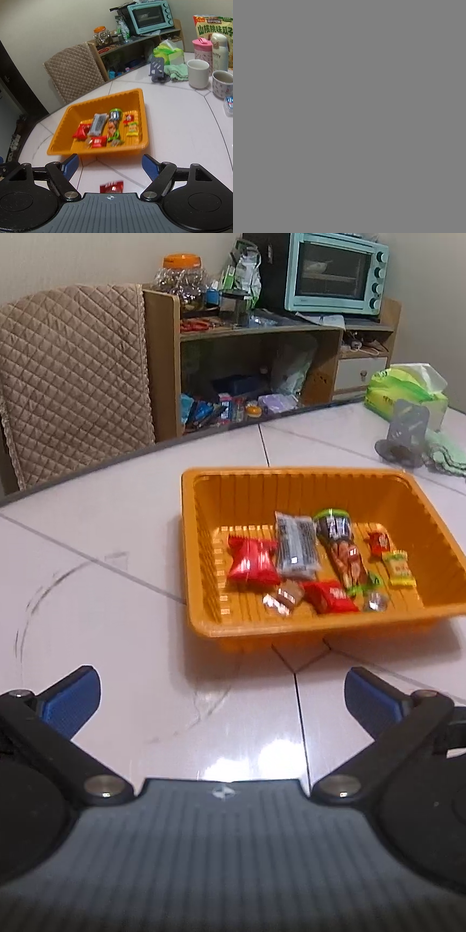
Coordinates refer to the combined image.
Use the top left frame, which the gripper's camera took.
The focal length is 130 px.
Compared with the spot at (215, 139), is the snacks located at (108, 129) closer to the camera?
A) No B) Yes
A) No
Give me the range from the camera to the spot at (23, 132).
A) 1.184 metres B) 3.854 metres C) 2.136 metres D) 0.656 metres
C) 2.136 metres
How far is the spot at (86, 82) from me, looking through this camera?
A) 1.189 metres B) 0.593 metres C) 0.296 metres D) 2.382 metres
A) 1.189 metres
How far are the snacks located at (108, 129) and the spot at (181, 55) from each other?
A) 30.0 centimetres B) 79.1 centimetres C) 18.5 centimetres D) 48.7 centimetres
D) 48.7 centimetres
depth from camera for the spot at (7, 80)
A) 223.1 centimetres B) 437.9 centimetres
A) 223.1 centimetres
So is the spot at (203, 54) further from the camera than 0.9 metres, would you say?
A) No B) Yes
A) No
